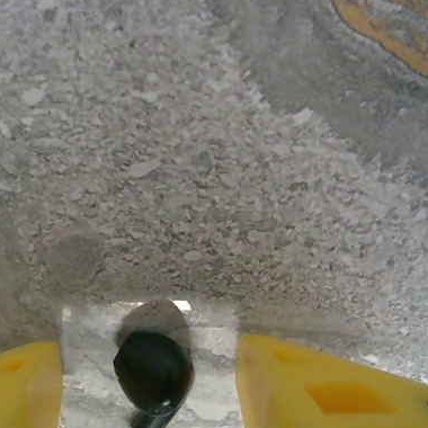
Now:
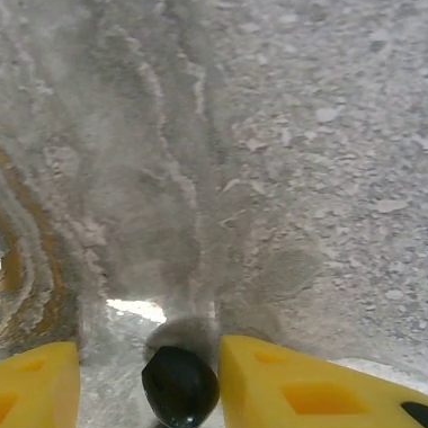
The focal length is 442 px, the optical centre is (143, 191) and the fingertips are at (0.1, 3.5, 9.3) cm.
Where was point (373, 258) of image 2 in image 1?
[152, 225]
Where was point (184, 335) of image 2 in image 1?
[4, 344]
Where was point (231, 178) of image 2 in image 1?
out of view
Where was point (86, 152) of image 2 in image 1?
out of view
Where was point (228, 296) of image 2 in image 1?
[27, 298]
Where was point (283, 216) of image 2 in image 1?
[41, 207]
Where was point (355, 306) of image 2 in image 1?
[158, 277]
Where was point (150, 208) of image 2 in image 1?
out of view
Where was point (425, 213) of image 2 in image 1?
[183, 166]
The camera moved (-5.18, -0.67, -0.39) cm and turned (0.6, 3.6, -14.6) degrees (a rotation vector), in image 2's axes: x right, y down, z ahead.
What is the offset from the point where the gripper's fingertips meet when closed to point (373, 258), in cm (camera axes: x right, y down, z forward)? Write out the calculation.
In image 1: (152, 225)
Lens distortion: small
Corrected for the turn = (152, 225) rotated by (-0.6, -3.6, 14.6) degrees = (115, 227)
Shift in x = 115 - 373 = -258 px
Pixels from centre = 115 - 143 = -28 px
Depth = (focal length * move right - pixels from centre * move ahead) / shift = (442 * (-5.18) - (-28) * (-0.39)) / (-258) = (-2289.56 - 10.92) / (-258) = -2300.48 / (-258) = 8.9 cm
Right of the camera = (x - centre x) * depth / focal length = (373 - 143) * 8.9 / 442 = 4.6 cm
Down from the camera = (y - centre y) * depth / focal length = (258 - 191) * 8.9 / 442 = 1.3 cm
From the fingertips = (right, down, depth) - fingertips = (4.6, 1.3, 8.9) - (0.1, 3.5, 9.3) = (4.5, -2.2, -0.4) cm
Would closing now pinch that exact spot? no
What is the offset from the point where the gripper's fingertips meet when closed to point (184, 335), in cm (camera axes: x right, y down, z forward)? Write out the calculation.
In image 1: (4, 344)
Lens distortion: small
Corrected for the turn = (4, 344) rotated by (-0.6, -3.6, 14.6) degrees = (-63, 308)
Shift in x = -63 - 184 = -247 px
Pixels from centre = -63 - 143 = -206 px
Depth = (focal length * move right - pixels from centre * move ahead) / shift = (442 * (-5.18) - (-206) * (-0.39)) / (-247) = (-2289.56 - 80.34) / (-247) = -2369.9 / (-247) = 9.6 cm
Right of the camera = (x - centre x) * depth / focal length = (184 - 143) * 9.6 / 442 = 0.9 cm
Down from the camera = (y - centre y) * depth / focal length = (335 - 191) * 9.6 / 442 = 3.1 cm
From the fingertips = (right, down, depth) - fingertips = (0.9, 3.1, 9.6) - (0.1, 3.5, 9.3) = (0.8, -0.4, 0.3) cm
Would closing now pinch that exact spot? yes
